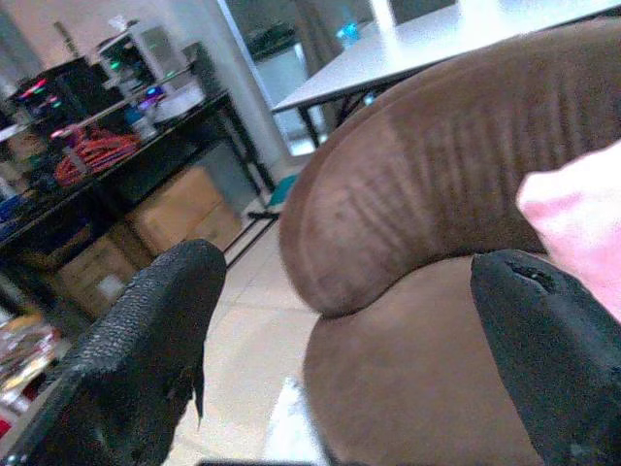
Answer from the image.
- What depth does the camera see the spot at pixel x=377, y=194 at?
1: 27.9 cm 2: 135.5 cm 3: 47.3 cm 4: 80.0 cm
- 4
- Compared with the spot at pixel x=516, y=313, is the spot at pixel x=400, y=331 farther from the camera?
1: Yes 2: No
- 1
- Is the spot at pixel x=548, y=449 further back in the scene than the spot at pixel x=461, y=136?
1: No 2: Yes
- 1
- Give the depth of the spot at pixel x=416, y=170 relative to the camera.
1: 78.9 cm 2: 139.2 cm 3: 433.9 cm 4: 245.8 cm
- 1
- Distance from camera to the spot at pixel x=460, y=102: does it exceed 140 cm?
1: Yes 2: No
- 2
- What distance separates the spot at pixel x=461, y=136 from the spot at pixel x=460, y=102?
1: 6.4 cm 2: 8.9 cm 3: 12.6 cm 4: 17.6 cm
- 1
